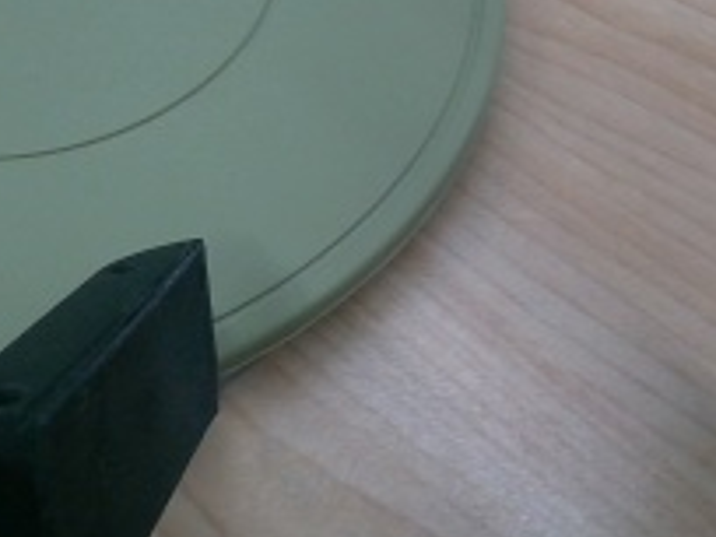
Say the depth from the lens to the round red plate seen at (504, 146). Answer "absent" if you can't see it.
absent
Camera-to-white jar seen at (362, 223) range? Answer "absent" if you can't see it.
absent
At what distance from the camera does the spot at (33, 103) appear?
About 11.1 cm.
